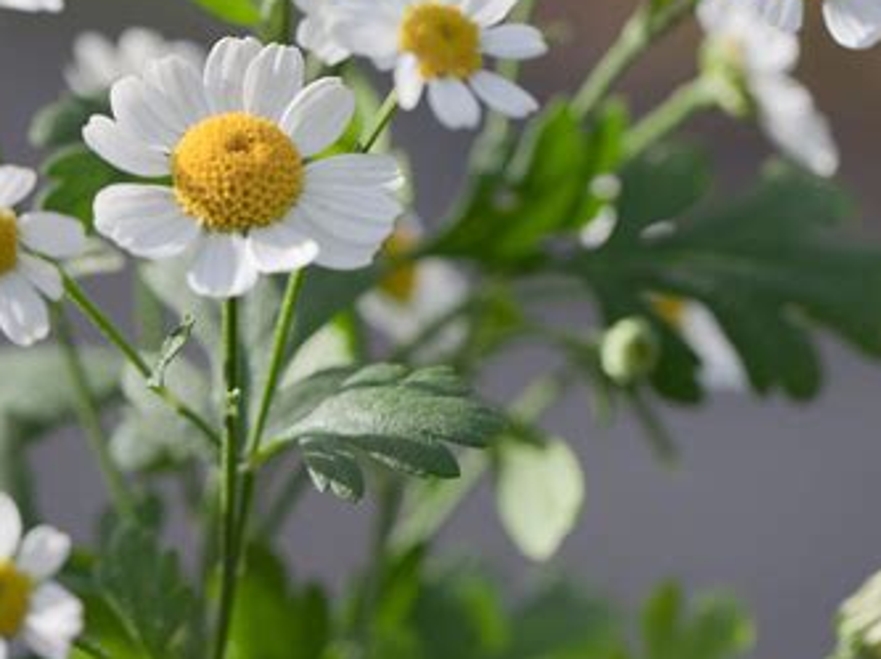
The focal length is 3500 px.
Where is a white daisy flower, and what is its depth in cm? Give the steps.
Pixel: (239, 168)
Edges: (85, 128), (398, 210)
Size in pixels = sqrt((398 - 85)^2 + (210 - 128)^2) = 324 px
True size: about 2.0 cm
Depth = focal length * true size / size in pixels = 3500 * 2.0 / 324 = 21.6 cm
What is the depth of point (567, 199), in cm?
26.3
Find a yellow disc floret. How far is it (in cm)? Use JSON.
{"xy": [236, 173], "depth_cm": 22.1}
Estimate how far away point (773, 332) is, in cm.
26.8
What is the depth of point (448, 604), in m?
0.292
